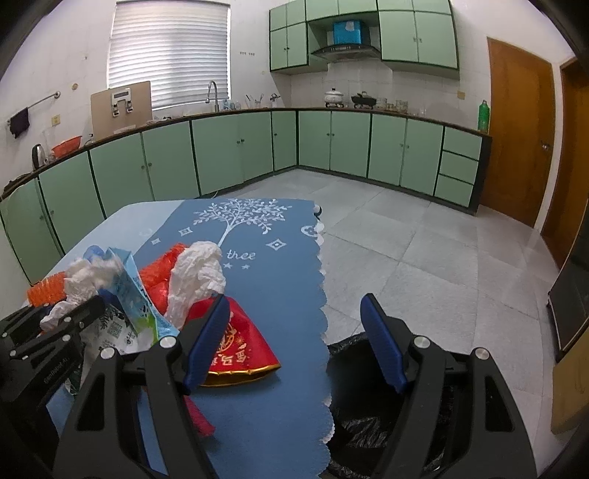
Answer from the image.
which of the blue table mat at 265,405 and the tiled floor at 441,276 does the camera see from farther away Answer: The tiled floor.
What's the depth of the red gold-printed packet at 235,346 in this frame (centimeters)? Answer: 17.9 centimeters.
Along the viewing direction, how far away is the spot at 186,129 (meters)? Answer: 1.511 meters.
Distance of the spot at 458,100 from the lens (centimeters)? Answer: 155.6 centimeters.
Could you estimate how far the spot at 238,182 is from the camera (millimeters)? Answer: 2122 millimeters.
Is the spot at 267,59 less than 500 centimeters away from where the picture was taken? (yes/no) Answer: Yes.
